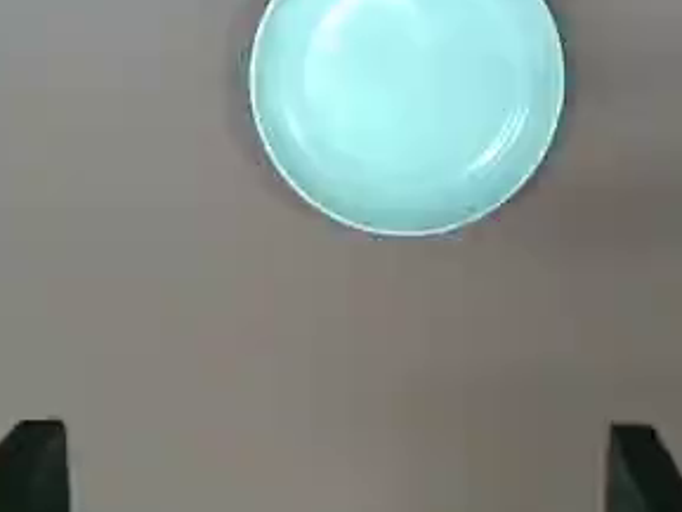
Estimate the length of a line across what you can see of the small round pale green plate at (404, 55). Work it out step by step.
Physical size ~ 19.9 cm
Edge pixels: (251, 79), (562, 79)
Size in the image = 562 - 251 = 311 px
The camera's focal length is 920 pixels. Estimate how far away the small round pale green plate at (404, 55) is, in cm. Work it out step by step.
Depth = focal length * physical size / size in the image = 920 * 19.9 / 311 = 58.9 cm
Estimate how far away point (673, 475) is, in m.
0.118
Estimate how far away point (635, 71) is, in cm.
60.2
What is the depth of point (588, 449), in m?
0.640
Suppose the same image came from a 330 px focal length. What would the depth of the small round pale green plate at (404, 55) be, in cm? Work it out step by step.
Depth = focal length * physical size / size in the image = 330 * 19.9 / 311 = 21.1 cm
